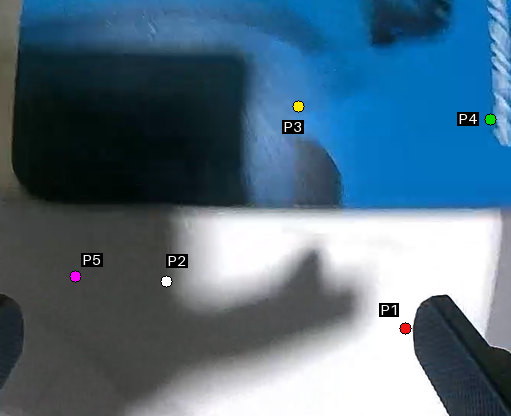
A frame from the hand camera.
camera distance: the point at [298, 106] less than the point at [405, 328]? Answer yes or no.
yes
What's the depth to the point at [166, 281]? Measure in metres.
0.170
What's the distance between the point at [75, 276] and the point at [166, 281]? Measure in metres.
0.034
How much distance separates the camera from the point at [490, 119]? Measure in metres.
0.141
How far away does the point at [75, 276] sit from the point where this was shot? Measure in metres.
0.160
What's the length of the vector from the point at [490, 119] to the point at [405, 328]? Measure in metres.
0.106
